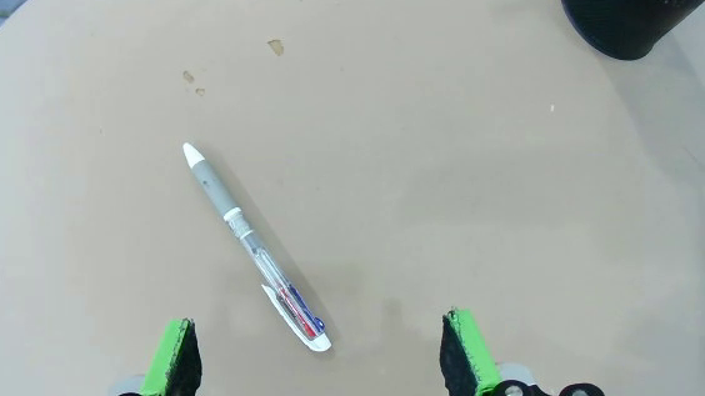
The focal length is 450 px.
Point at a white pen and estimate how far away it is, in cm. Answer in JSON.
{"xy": [255, 252], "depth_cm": 24.3}
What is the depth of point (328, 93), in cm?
25.5
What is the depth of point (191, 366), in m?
0.134
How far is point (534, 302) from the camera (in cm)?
22.6
